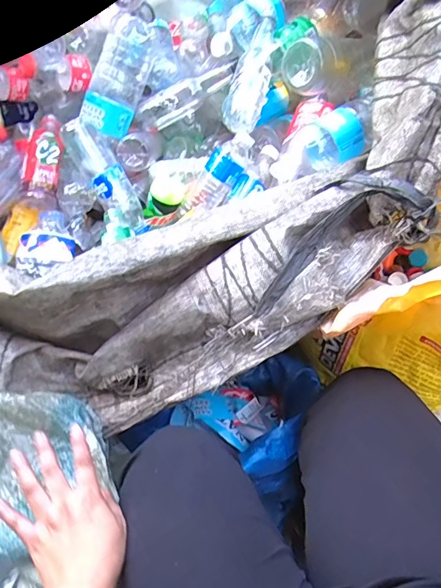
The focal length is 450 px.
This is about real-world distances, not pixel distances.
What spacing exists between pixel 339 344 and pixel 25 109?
0.72 meters

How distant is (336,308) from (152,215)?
391 millimetres

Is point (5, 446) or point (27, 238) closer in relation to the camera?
point (5, 446)

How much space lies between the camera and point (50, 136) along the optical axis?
2.447ft

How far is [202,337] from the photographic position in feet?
1.90

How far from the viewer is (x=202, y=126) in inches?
36.68

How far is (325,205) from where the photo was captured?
550 millimetres

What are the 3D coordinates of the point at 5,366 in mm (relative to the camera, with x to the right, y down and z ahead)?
(-271, 91, 571)

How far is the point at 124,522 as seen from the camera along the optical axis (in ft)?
1.47

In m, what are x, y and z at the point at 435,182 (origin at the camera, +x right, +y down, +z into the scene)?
(0.243, -0.126, 0.511)

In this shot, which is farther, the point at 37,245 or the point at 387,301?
the point at 37,245

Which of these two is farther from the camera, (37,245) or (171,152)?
(171,152)

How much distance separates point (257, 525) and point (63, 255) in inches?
19.42

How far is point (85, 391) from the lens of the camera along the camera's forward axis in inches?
25.07

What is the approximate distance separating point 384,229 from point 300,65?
12.00 inches

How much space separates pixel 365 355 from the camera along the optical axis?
0.70 meters

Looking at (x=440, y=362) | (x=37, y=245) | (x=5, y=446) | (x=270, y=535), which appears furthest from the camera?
(x=37, y=245)

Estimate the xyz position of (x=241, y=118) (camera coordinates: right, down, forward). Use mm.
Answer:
(33, -273, 707)

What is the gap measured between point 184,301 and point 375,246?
238 mm

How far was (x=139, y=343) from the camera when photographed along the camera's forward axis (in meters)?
0.58

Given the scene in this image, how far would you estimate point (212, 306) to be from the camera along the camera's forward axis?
553 mm

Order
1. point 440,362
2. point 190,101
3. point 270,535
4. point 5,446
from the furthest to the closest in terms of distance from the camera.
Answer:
point 190,101
point 440,362
point 5,446
point 270,535

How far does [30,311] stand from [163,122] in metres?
0.47
